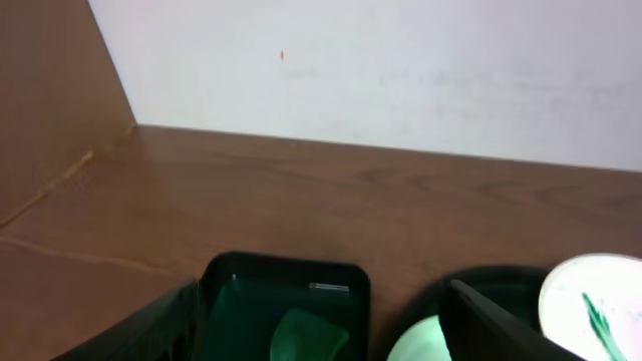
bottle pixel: Bottle not found
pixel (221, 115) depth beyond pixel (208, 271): 30 cm
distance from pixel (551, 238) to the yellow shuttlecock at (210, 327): Not in frame
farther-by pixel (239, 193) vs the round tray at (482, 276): 14 cm
